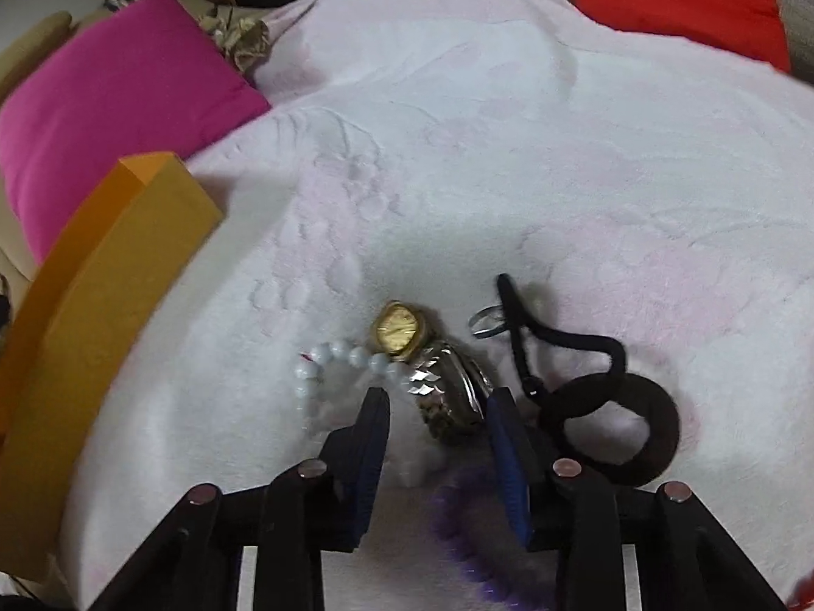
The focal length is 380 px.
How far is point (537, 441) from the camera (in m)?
0.09
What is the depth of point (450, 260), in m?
0.17
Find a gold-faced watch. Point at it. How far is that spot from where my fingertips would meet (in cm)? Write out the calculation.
Where the fingertips would meet: pixel (437, 403), depth ≈ 12.9 cm
Gold-faced watch: pixel (399, 331), depth ≈ 14.4 cm
Forward = object depth − fingertip depth = 14.4 − 12.9 = 1.5 cm
Right of the fingertips ≈ -1.5 cm
Down from the fingertips ≈ -2.4 cm
Total distance = √(forward² + right² + down²) = √(1.5² + (-1.5)² + (-2.4)²) = 3.2 cm
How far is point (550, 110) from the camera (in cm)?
22.1
